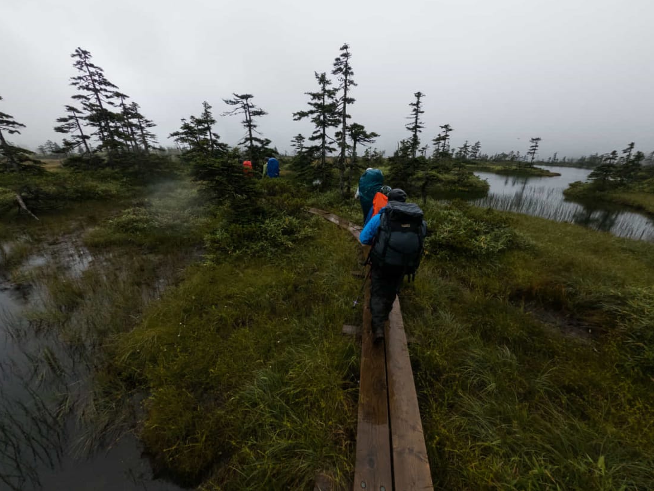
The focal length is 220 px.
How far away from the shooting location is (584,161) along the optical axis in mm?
77247

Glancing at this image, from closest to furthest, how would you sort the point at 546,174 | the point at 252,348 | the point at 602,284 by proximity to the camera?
the point at 252,348
the point at 602,284
the point at 546,174

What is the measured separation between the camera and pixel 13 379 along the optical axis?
3.49 m

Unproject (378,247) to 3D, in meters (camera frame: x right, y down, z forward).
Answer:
(0.76, 0.02, 3.25)

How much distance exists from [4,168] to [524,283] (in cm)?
3184

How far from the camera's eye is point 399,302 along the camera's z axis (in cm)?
449

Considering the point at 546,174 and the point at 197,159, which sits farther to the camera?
the point at 546,174

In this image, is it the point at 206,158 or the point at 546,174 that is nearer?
the point at 206,158

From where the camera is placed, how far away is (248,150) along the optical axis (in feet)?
68.0

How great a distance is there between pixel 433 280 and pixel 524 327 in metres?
1.83

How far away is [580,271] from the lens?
5922 millimetres

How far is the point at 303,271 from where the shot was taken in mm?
6069

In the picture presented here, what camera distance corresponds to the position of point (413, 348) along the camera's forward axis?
11.8ft

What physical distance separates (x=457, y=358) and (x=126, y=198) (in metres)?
21.6

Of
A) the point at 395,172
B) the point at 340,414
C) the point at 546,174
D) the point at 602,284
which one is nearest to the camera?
the point at 340,414

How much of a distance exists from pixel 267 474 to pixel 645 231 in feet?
75.5

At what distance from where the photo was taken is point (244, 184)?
7943 mm

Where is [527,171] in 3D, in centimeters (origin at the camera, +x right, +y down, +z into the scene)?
(4443, -1649, 4862)

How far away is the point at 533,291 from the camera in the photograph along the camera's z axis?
17.3ft

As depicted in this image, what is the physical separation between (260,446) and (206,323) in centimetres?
255

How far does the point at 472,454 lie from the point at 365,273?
3654mm

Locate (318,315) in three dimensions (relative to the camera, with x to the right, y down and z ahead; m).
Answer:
(-0.18, 1.38, 4.37)

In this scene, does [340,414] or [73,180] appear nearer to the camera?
[340,414]
